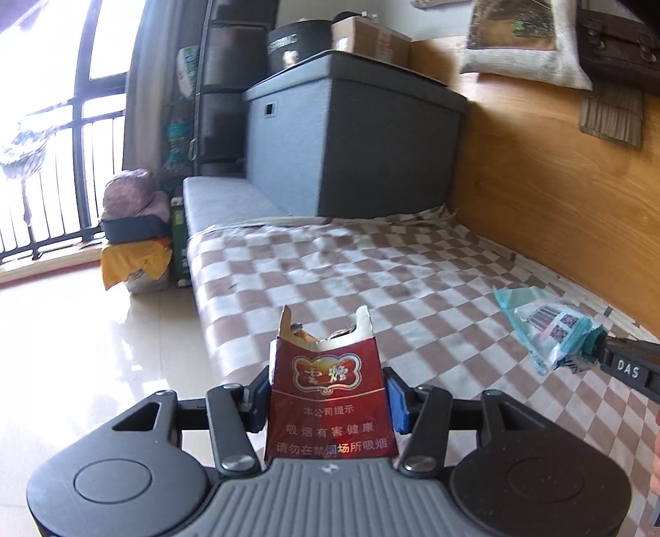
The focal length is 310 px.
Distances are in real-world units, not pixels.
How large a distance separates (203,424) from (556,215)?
0.65 meters

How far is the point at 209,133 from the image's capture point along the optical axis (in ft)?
3.34

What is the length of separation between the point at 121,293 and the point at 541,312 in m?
1.64

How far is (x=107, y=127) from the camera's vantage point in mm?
1221

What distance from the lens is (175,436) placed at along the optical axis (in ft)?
0.24

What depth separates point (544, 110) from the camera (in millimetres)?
417

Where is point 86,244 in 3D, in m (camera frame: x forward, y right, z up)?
(1.505, -1.579, 0.367)

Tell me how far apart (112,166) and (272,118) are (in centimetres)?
135.0

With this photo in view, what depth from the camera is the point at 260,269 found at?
41.4 centimetres

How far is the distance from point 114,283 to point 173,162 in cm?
69.2

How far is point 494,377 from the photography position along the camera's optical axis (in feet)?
0.93

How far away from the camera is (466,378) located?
10.96 inches

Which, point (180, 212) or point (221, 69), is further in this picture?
point (180, 212)

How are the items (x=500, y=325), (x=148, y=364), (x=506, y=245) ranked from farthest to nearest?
(x=148, y=364) > (x=506, y=245) > (x=500, y=325)

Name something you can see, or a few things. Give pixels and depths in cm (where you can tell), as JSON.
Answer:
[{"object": "torn red cigarette pack", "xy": [328, 397], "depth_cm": 12.5}, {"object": "balcony railing", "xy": [54, 198]}]

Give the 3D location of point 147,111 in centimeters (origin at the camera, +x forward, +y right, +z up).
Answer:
(120.0, -97.4, 101.4)

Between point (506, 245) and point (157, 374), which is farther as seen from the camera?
point (157, 374)

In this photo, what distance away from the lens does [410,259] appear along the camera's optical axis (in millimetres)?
518
